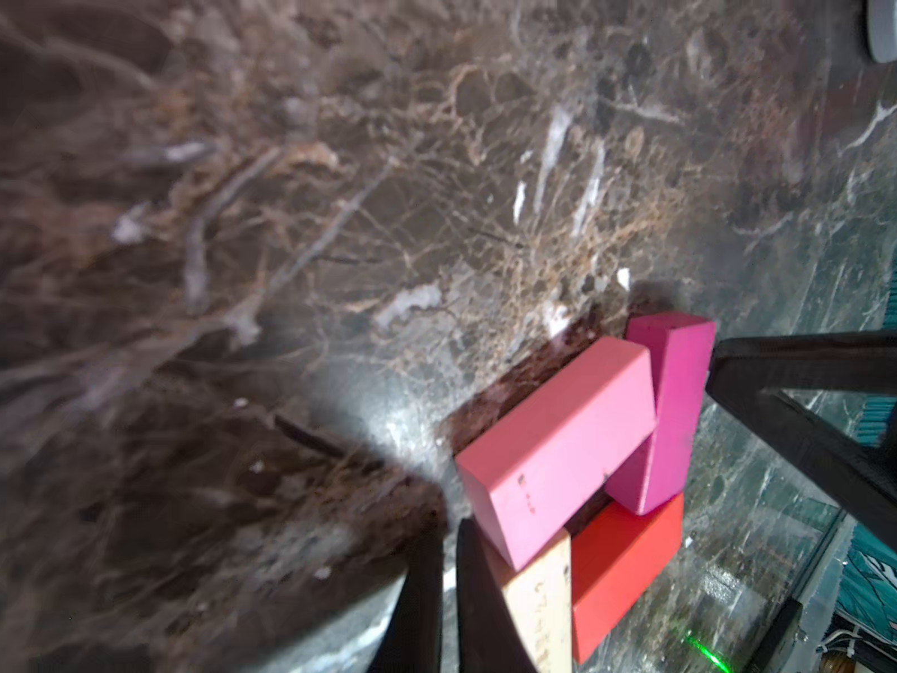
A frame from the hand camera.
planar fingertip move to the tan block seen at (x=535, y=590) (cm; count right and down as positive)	2.4, 1.6
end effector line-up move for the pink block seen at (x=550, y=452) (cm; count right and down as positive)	2.5, -2.2
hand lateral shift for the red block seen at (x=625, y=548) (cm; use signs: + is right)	6.0
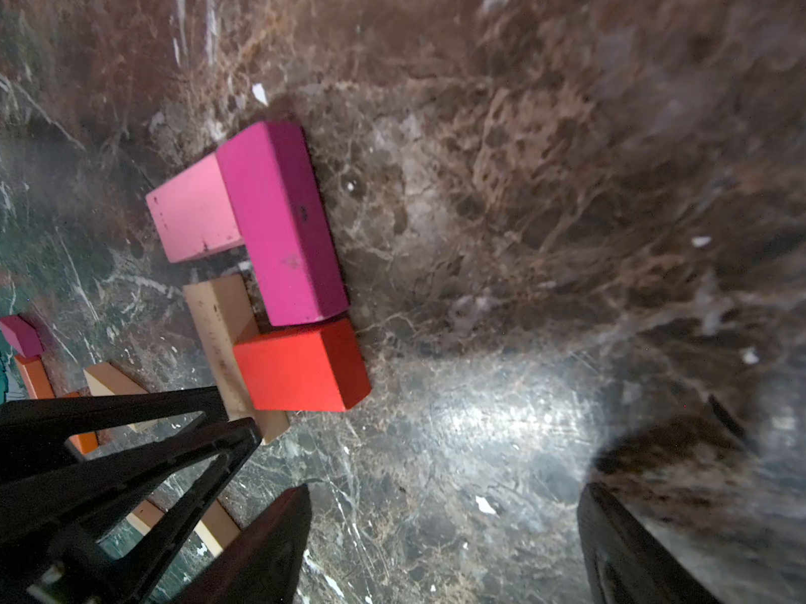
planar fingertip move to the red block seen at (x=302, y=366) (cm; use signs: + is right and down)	-5.2, -1.5
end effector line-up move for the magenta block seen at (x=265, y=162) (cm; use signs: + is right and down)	-5.5, -7.9
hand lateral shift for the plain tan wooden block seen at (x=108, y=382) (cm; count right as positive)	-26.1
